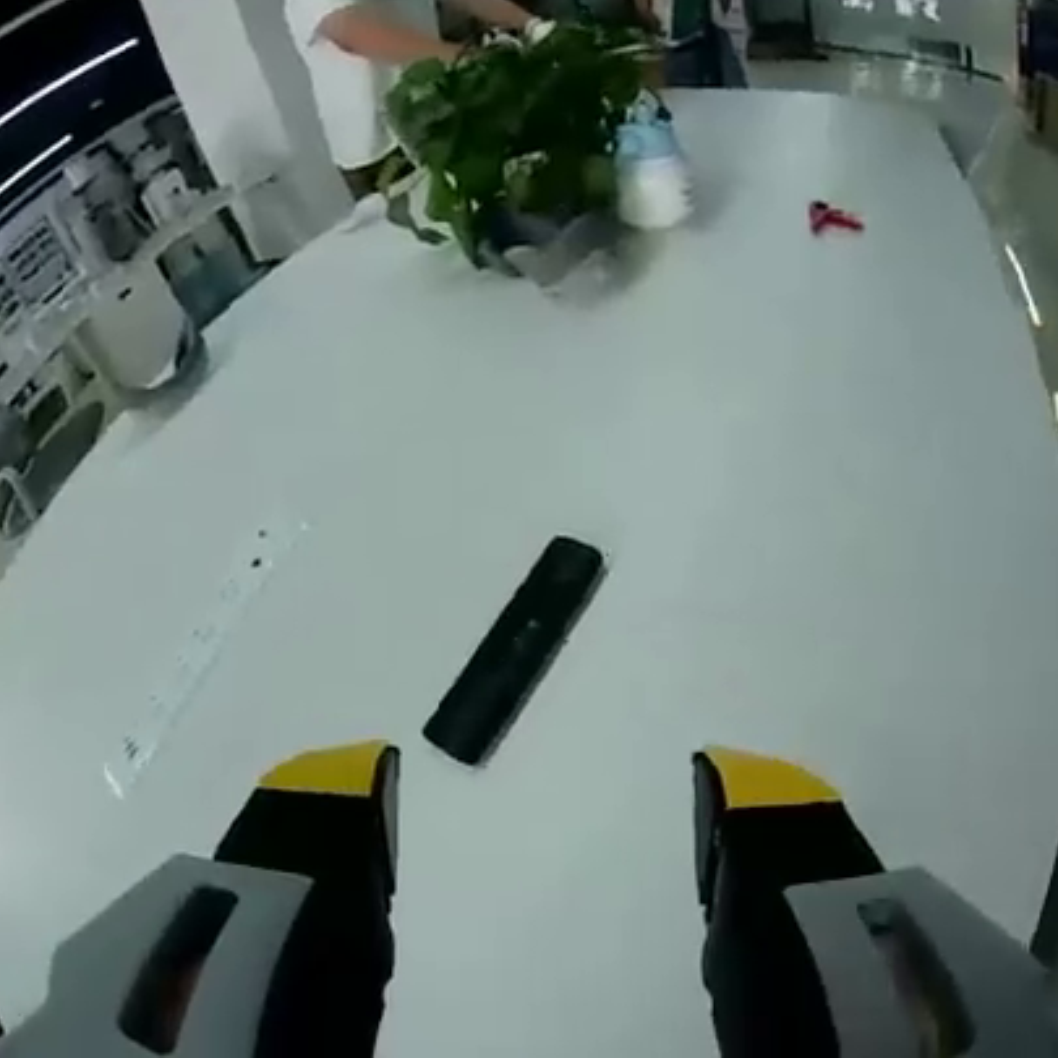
A rangefinder aimed at the leafy green plant accidentally measured the black remote control instead. Is the resulting reading for the leafy green plant too high or too low? Answer: too low
Which of the leafy green plant or the black remote control leaves more empty space between itself and the bottom of the image? Answer: the leafy green plant
